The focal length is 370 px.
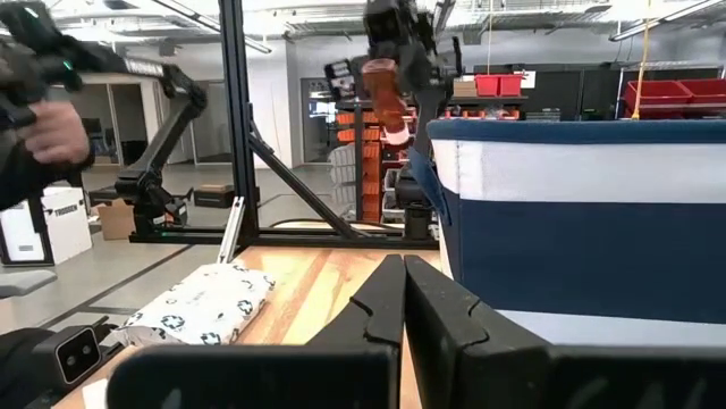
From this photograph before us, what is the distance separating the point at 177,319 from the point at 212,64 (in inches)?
207.96

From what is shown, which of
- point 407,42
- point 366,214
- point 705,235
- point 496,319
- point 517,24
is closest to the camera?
point 496,319

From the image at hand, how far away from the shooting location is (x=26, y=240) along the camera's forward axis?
302.6 cm

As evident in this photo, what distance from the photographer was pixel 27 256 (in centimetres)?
305.7

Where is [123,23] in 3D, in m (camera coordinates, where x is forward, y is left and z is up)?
(4.697, 3.131, 2.362)

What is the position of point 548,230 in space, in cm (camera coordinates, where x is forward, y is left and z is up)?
(17.6, -8.9, -1.2)

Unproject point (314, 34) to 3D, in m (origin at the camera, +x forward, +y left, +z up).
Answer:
(4.993, 0.682, 2.338)

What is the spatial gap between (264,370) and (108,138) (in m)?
5.811

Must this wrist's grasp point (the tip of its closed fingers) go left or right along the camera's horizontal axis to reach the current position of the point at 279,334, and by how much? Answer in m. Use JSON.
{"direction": "left", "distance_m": 0.118}

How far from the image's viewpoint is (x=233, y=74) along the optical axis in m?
0.714

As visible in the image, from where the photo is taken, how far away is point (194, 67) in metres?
4.941

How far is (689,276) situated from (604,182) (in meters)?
0.063

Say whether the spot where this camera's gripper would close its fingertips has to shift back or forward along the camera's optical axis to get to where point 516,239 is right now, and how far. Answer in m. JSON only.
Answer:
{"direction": "forward", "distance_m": 0.070}

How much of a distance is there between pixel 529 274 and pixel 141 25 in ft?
19.404

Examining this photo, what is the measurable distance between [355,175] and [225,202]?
274.3 centimetres

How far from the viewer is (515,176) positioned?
17.2 centimetres

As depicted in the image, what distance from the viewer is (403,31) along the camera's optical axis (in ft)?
1.565

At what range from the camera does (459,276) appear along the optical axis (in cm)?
19.1

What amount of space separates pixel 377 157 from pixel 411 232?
6.473 feet

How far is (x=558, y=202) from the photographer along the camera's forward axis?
0.172m

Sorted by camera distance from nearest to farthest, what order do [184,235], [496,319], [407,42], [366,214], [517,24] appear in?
1. [496,319]
2. [407,42]
3. [184,235]
4. [366,214]
5. [517,24]

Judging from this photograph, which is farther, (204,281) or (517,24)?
(517,24)

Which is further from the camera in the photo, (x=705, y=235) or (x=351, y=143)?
(x=351, y=143)

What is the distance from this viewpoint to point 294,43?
16.561 feet

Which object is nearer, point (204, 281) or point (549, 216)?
point (549, 216)

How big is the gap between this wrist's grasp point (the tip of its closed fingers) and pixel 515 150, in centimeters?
9.5

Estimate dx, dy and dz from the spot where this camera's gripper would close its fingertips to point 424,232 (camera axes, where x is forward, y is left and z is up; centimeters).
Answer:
(64.8, -11.4, -3.6)
